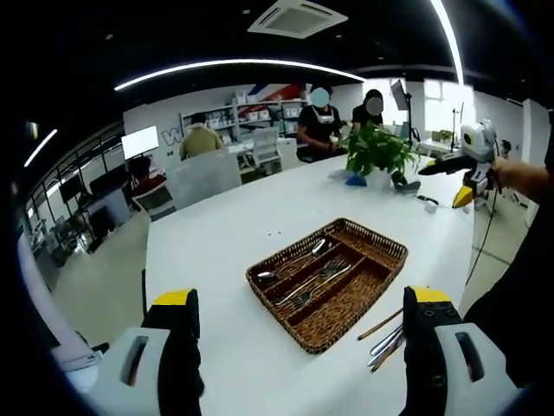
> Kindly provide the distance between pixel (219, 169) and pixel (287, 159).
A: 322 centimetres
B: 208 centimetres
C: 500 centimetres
B
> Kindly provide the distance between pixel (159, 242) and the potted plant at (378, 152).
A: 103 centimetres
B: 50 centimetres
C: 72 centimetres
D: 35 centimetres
A
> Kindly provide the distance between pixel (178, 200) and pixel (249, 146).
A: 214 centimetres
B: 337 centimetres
A
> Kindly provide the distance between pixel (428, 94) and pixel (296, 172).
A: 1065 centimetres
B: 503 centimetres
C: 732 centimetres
B
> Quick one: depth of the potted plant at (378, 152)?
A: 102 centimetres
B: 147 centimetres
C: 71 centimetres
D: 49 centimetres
C
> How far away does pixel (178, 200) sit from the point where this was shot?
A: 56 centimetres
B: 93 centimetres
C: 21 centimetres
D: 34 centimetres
B
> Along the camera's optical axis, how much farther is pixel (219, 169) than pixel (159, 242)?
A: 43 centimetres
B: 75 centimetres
A
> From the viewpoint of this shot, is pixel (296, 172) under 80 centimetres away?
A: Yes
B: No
B
